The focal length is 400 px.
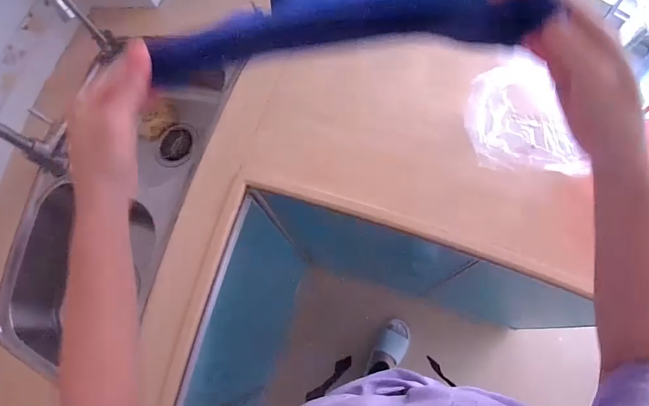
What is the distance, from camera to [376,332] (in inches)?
46.62

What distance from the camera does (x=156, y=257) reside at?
1.926 feet

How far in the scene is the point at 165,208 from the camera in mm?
612

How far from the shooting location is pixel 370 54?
68.7 centimetres

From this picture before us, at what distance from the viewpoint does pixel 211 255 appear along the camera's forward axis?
57.0 cm

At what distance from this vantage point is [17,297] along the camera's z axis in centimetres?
60.2

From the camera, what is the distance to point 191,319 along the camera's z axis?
54.5 cm

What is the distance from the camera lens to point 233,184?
23.72 inches
